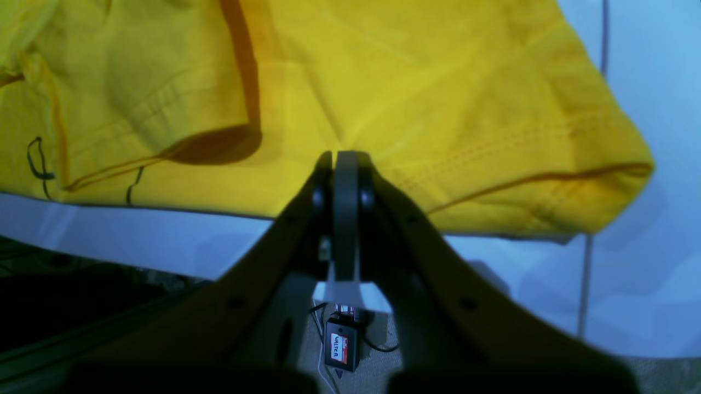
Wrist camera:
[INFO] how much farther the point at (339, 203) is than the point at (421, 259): 2.2 cm
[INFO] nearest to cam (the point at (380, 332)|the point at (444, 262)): the point at (444, 262)
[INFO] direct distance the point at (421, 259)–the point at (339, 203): 3.2 cm
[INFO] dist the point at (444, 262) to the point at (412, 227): 1.5 cm
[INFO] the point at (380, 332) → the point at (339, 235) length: 78.6 cm
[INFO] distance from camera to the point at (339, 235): 9.3 cm
